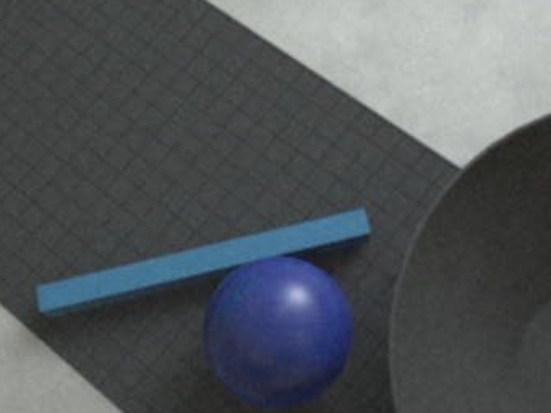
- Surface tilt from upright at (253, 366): 53 degrees
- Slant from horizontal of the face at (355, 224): 0 degrees
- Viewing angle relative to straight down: 20 degrees
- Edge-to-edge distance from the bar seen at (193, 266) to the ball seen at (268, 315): 1 cm
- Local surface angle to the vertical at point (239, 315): 65 degrees
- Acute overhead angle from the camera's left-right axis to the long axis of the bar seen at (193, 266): 13 degrees
